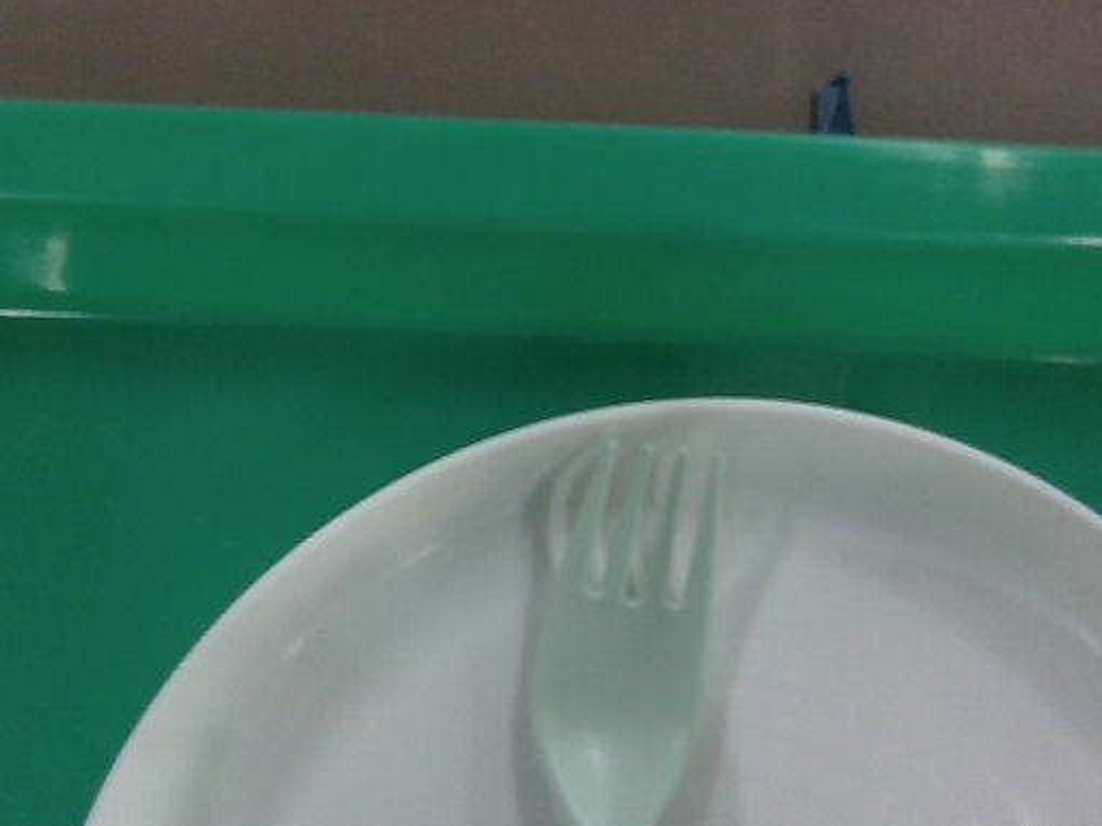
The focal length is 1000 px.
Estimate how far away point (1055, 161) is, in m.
0.130
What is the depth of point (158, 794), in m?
0.135
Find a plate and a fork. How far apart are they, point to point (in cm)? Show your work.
Plate: at (958, 731), depth ~ 15.0 cm
Fork: at (621, 630), depth ~ 14.8 cm
Offset across the image ~ 5.3 cm
Depth offset = 15.0 - 14.8 = 0.2 cm
Distance = sqrt(offset across the image**2 + depth offset**2) = sqrt(5.3**2 + 0.2**2) = 5.3 cm
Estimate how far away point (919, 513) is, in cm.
14.4
